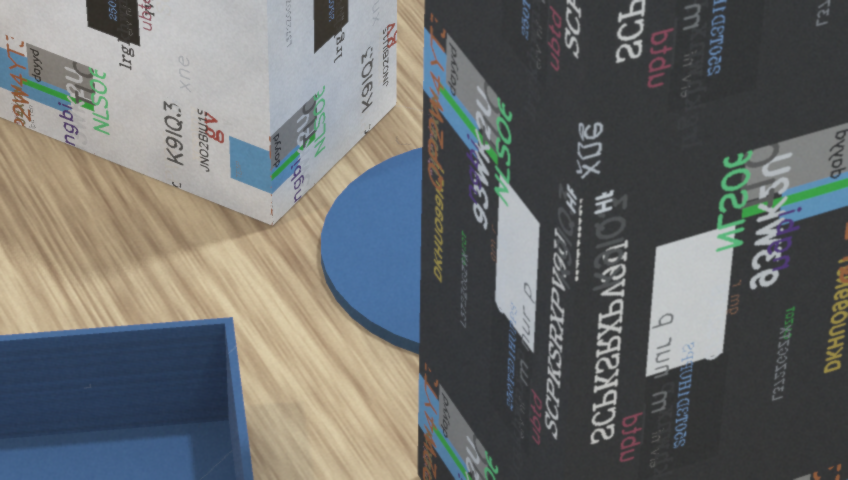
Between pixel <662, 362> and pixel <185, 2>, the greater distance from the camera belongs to pixel <185, 2>.
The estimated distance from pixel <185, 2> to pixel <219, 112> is 0.03 m.
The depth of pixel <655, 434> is 0.65 m.
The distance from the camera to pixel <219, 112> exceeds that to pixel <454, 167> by 0.14 m.
